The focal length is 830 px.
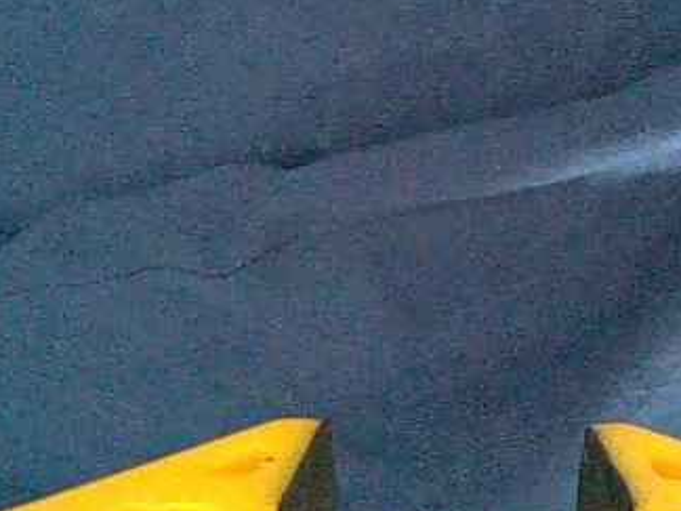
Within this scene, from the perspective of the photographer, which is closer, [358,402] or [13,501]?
[358,402]

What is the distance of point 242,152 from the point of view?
0.187m

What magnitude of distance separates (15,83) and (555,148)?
125 mm

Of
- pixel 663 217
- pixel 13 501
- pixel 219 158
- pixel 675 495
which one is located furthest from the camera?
pixel 13 501

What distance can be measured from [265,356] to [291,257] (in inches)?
0.92

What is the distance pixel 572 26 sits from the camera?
164mm

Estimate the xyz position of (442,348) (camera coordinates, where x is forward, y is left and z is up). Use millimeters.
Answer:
(182, -22, -20)

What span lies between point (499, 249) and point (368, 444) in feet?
0.173

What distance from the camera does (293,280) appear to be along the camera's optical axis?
0.617 ft

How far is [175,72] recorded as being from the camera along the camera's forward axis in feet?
0.617

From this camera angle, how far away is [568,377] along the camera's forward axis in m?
0.175

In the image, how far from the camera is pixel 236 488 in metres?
0.078

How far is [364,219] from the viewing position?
18.2cm

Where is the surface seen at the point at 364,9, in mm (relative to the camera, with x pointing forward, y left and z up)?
(175, -5, 53)

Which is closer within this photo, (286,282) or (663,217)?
(663,217)

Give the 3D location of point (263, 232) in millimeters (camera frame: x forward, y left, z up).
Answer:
(188, 17, 5)

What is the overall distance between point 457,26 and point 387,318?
0.065 metres

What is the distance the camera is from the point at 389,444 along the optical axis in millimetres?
188

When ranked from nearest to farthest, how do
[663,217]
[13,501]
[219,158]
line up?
[663,217] → [219,158] → [13,501]

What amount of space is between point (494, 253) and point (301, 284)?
4.4 cm

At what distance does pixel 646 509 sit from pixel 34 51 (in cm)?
17.3

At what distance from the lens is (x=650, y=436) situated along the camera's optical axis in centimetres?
8.4

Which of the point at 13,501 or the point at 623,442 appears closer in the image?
the point at 623,442
